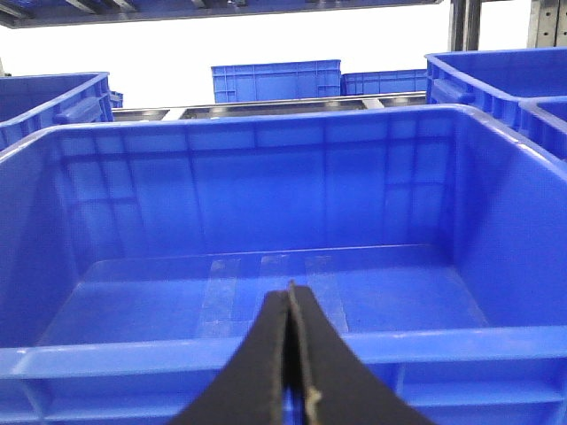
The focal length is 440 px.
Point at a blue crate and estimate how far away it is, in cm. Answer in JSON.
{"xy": [292, 80], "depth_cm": 148.9}
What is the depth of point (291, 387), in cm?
9.8
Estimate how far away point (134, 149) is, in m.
0.448
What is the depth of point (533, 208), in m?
0.316
